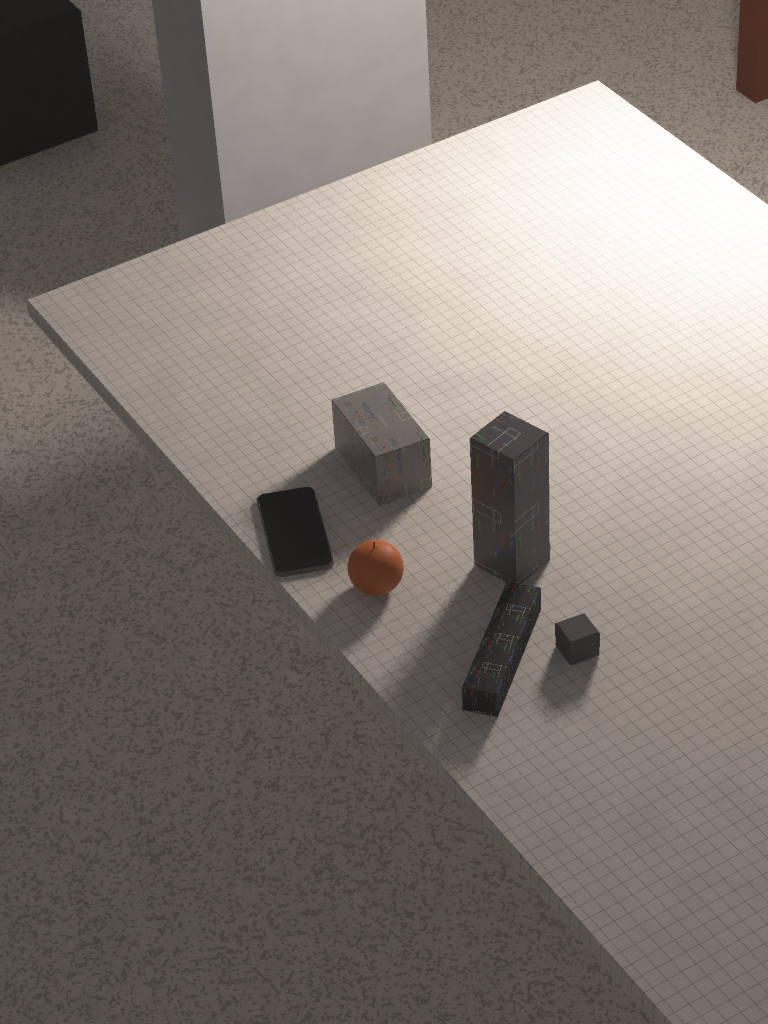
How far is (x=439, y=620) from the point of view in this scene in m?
2.99

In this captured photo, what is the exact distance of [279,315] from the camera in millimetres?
3472

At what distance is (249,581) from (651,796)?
134.6 centimetres

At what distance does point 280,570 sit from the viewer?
120.58 inches

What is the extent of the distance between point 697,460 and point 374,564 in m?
0.48

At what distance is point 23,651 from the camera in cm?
389.7

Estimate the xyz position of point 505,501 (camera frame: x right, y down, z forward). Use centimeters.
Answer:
(14.4, -1.2, 294.9)

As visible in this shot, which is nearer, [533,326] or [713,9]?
[533,326]

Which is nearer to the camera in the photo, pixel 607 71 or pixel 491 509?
pixel 491 509

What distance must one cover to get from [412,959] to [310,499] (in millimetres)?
685

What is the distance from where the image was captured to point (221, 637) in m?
3.90

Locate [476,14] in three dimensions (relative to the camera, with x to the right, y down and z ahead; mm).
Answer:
(197, -1058, 5297)

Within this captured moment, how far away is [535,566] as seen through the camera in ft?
9.98

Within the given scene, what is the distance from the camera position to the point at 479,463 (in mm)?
2944

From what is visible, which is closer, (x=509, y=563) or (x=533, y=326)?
(x=509, y=563)

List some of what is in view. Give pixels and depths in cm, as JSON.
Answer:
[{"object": "block", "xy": [577, 639], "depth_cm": 290.2}]

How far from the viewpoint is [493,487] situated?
116.14 inches

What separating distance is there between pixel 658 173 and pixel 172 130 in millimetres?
983
